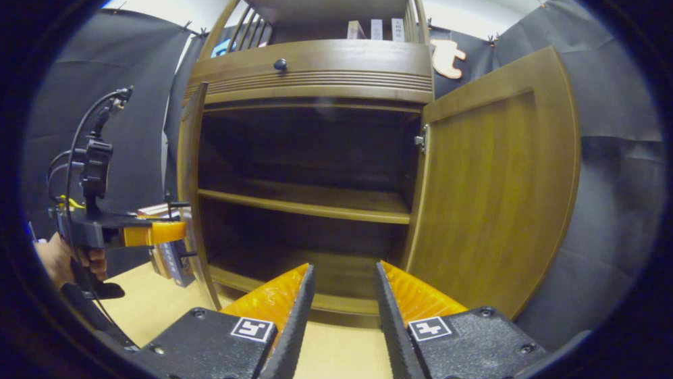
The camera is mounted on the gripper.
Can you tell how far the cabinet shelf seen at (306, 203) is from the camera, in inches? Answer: Maybe 18.0in.
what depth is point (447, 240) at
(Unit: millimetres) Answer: Estimated at 247mm.
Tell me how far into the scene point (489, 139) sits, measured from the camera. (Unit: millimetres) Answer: Somewhere near 163mm.
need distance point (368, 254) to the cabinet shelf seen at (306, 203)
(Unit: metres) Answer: Around 0.467m, point to point.
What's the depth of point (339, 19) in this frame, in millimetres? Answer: 598mm.
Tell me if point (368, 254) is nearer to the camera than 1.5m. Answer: yes
